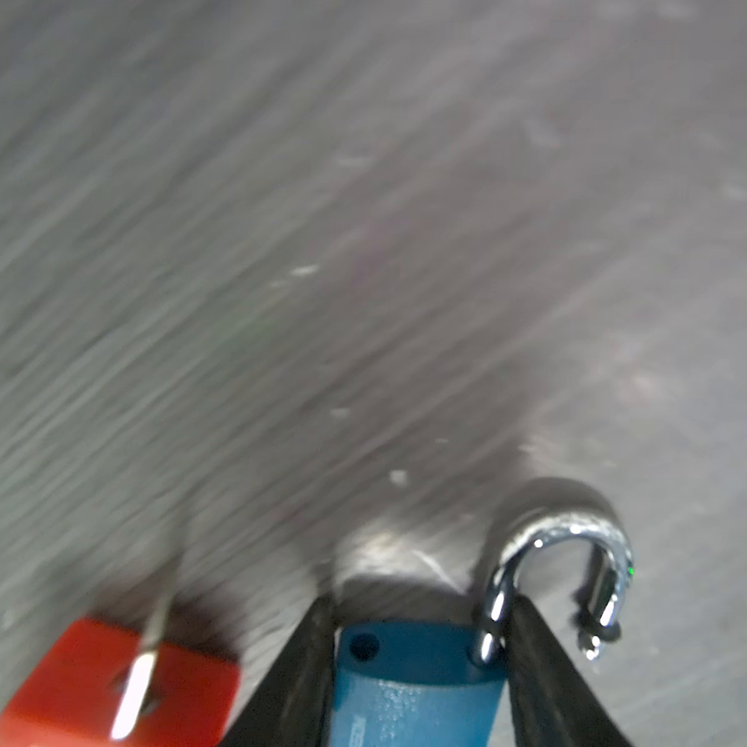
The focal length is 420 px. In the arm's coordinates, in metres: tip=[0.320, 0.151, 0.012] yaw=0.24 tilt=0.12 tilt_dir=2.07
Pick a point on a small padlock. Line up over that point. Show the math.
Small padlock: pixel (415, 685)
Going straight down, the gripper lands at: (418, 616)
Gap right in the image: about 0.001 m
Gap up in the image: about 0.000 m
Image right, in the arm's axes = (cos(yaw), sin(yaw)) = (cos(0.24), sin(0.24)) = (0.971, 0.238)
Image up, in the arm's axes = (-sin(yaw), cos(yaw)) = (-0.238, 0.971)
Move = gap right * image right + gap up * image up = 0.001 * (0.971, 0.238) + 0.000 * (-0.238, 0.971) = (0.001, 0.000) m
New position = tip + move = (0.320, 0.151) + (0.001, 0.000) = (0.321, 0.151) m
Length of the move = sqrt(0.001^2 + 0.000^2) = 0.001 m
Already lined up (within 0.02 m)? 0.001 < 0.02, so yes
